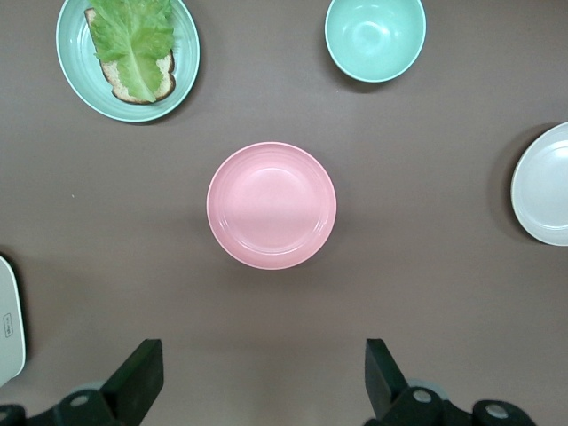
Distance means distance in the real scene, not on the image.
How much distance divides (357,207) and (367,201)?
2.0cm

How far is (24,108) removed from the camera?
520 millimetres

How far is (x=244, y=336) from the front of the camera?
0.596 metres

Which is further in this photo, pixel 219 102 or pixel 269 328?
pixel 269 328

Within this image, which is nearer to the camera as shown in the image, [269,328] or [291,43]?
[291,43]

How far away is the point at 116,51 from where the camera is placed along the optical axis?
476mm

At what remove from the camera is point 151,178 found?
0.543 m

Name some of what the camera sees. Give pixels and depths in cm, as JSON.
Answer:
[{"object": "lettuce leaf", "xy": [134, 39], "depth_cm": 47.2}, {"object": "pink plate", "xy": [272, 204], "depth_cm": 54.6}, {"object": "green bowl", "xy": [374, 37], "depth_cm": 49.5}]

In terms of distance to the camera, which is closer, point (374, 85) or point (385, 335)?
point (374, 85)

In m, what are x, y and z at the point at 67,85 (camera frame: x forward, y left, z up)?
(0.515, 0.331, 0.198)

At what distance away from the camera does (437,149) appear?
0.536 m

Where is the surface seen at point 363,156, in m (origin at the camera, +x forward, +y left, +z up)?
(0.538, -0.120, 0.094)

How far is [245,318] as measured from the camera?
58.9 centimetres

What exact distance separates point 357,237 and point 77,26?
20.55 inches

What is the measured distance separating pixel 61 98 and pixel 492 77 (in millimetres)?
653

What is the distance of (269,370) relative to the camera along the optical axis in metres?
0.609

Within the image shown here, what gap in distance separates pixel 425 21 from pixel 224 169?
13.61 inches

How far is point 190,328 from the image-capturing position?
59.2cm
